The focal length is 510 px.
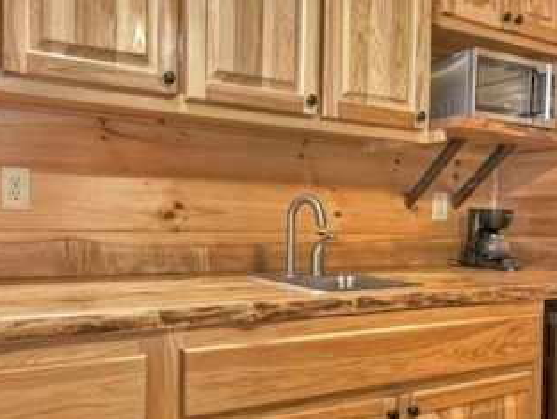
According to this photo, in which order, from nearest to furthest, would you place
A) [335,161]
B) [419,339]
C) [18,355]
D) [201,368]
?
[18,355] < [201,368] < [419,339] < [335,161]

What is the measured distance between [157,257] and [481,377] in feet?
3.32

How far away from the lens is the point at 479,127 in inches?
71.6

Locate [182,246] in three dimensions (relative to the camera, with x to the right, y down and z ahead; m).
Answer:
(-0.32, 0.12, 1.66)

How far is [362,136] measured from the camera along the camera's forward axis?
5.65ft

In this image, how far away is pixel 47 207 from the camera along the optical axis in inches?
57.1

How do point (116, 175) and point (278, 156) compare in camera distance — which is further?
point (278, 156)

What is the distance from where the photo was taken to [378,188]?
83.0 inches

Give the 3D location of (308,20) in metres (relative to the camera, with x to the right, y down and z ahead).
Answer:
(0.08, -0.56, 1.55)

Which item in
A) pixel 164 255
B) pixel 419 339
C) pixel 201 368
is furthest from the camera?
pixel 164 255

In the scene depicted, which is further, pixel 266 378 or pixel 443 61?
pixel 443 61

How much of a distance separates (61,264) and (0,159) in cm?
35

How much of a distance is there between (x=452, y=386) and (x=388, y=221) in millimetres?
811

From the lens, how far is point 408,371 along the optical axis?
1.35 meters

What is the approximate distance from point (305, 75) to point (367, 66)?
24 centimetres

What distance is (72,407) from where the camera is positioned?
2.94 ft

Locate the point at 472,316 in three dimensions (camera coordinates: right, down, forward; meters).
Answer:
(0.52, 0.30, 1.48)

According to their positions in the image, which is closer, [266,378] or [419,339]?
[266,378]

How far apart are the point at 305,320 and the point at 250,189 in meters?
0.71

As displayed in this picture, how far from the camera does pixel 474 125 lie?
5.93ft

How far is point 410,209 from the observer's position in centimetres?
220

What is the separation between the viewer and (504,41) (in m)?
2.06

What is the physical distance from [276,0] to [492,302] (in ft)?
3.44
